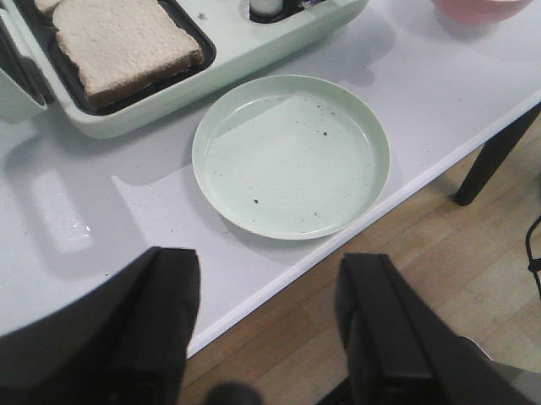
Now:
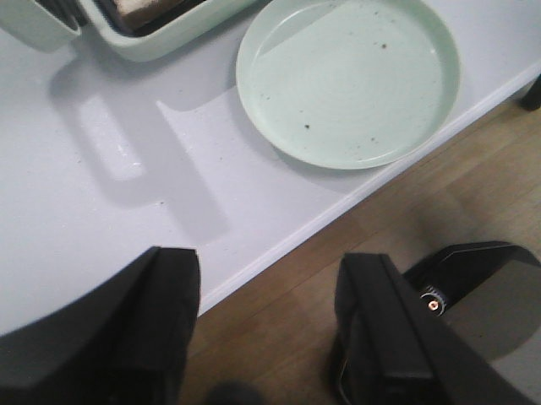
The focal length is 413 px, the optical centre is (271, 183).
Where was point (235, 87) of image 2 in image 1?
[190, 164]
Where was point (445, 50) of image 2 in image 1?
[375, 139]
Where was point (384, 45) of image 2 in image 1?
[325, 133]
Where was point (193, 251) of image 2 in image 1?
on the gripper
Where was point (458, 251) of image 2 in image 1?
hidden
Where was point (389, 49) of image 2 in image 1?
[329, 136]
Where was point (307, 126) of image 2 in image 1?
[256, 201]
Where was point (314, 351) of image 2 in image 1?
out of view
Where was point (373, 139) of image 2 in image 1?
[316, 214]
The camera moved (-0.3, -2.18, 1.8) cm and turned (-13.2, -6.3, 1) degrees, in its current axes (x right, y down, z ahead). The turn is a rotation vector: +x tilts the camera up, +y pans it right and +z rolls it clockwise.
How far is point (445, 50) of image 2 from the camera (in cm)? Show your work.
Match in image 1: (375, 139)
Lens distortion: small
Corrected for the turn = (375, 139) rotated by (13.2, 6.3, -1) degrees = (431, 32)
Shift in y = 32 - 50 = -18 px
Pixels from centre = 32 - 183 = -151 px
Depth = (focal length * move down - pixels from centre * move ahead) / shift = (413 * (-2.18) - (-151) * 1.8) / (-18) = (-900.34 - (-271.8)) / (-18) = -628.54 / (-18) = 34.9 cm
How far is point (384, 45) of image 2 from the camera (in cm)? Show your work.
Match in image 1: (325, 133)
Lens distortion: small
Corrected for the turn = (325, 133) rotated by (13.2, 6.3, -1) degrees = (375, 28)
Shift in y = 28 - 45 = -17 px
Pixels from centre = 28 - 183 = -155 px
Depth = (focal length * move down - pixels from centre * move ahead) / shift = (413 * (-2.18) - (-155) * 1.8) / (-17) = (-900.34 - (-279)) / (-17) = -621.34 / (-17) = 36.5 cm
